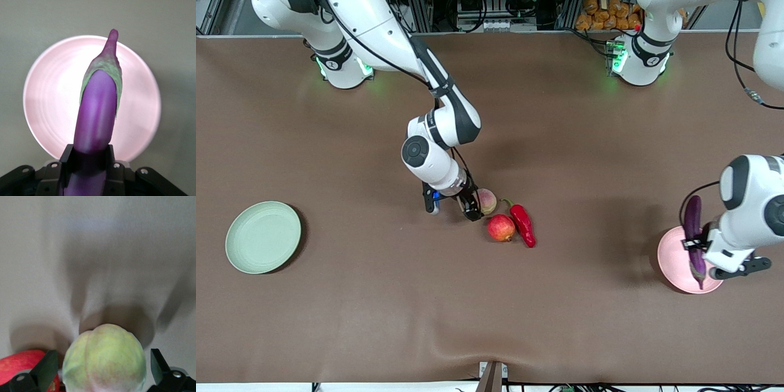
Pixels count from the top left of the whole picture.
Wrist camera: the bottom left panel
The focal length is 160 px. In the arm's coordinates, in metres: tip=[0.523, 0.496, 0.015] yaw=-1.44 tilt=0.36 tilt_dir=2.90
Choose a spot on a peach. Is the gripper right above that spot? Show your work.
Peach: pixel (103, 359)
Going straight down, the gripper lands at: (106, 342)
Error right in the image ~ 0.005 m
Error up in the image ~ 0.024 m, ignoring height (the point only appears below the landing spot because of the viewpoint)
Image right, in the arm's axes = (cos(yaw), sin(yaw)) = (cos(-1.44), sin(-1.44)) = (0.130, -0.991)
Image up, in the arm's axes = (-sin(yaw), cos(yaw)) = (0.991, 0.130)
Move = error right * image right + error up * image up = 0.005 * (0.130, -0.991) + 0.024 * (0.991, 0.130) = (0.024, -0.002) m
Target = tip + move = (0.523, 0.496) + (0.024, -0.002) = (0.547, 0.494) m
Distance to move = sqrt(0.024**2 + (-0.002)**2) = 0.024 m
Lined up (within 0.02 m)? 0.024 >= 0.02, so no
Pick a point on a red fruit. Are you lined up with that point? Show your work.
Red fruit: pixel (12, 369)
Going straight down, the gripper lands at: (106, 342)
Error right in the image ~ -0.084 m
Error up in the image ~ -0.002 m
Image right, in the arm's axes = (cos(yaw), sin(yaw)) = (cos(-1.44), sin(-1.44)) = (0.130, -0.991)
Image up, in the arm's axes = (-sin(yaw), cos(yaw)) = (0.991, 0.130)
Move = error right * image right + error up * image up = -0.084 * (0.130, -0.991) + (-0.002) * (0.991, 0.130) = (-0.013, 0.083) m
Target = tip + move = (0.523, 0.496) + (-0.013, 0.083) = (0.510, 0.579) m
Distance to move = sqrt((-0.013)**2 + 0.083**2) = 0.084 m
Lined up (within 0.02 m)? 0.084 >= 0.02, so no
